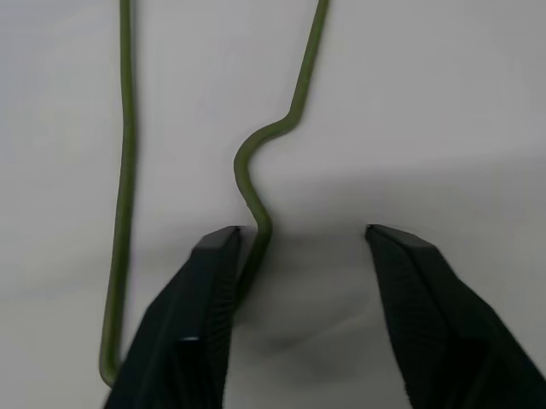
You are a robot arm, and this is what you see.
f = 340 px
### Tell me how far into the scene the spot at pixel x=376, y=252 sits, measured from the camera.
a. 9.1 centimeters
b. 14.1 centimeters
a. 9.1 centimeters

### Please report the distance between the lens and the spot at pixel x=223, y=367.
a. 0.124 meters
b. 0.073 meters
b. 0.073 meters

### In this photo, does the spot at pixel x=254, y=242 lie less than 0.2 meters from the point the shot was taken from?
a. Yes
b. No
a. Yes

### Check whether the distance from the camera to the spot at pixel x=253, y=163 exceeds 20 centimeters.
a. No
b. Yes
a. No

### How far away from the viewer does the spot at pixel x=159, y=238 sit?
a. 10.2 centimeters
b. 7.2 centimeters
a. 10.2 centimeters

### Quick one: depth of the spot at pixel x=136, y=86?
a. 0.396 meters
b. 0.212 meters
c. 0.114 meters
c. 0.114 meters

